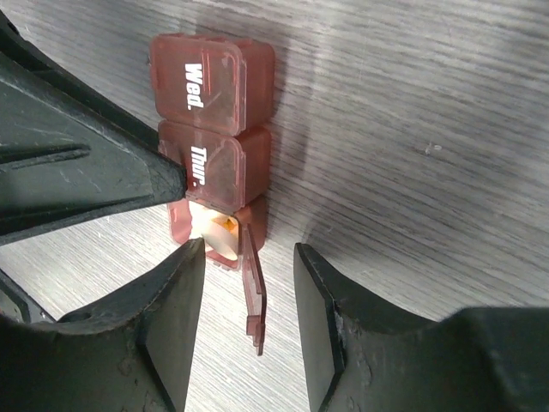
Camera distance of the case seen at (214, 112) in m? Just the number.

0.12

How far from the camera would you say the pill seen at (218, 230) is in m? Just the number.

0.14

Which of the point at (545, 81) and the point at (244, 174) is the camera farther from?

point at (244, 174)

